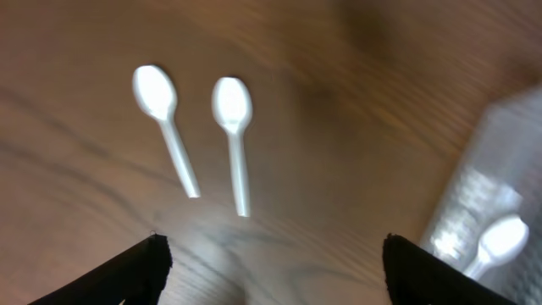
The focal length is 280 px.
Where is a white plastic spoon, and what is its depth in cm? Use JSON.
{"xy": [503, 240], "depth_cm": 34.1}
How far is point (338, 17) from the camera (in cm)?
35.0
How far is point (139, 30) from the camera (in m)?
0.348
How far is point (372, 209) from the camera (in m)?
0.342
